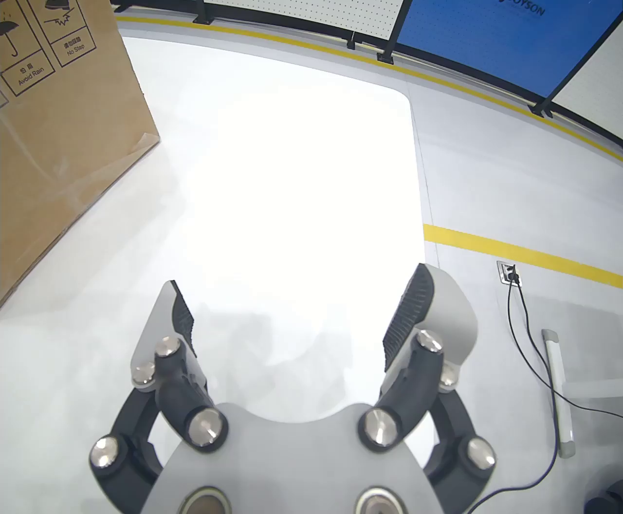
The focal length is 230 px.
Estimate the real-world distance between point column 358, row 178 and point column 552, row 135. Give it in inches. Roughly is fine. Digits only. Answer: 106
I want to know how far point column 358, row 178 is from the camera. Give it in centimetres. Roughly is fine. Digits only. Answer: 27
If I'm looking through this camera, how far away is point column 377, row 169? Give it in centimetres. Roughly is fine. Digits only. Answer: 29
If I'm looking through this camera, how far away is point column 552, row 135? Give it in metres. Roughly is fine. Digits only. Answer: 1.78
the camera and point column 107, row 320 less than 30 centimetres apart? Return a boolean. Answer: true
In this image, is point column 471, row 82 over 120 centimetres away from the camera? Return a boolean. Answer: true
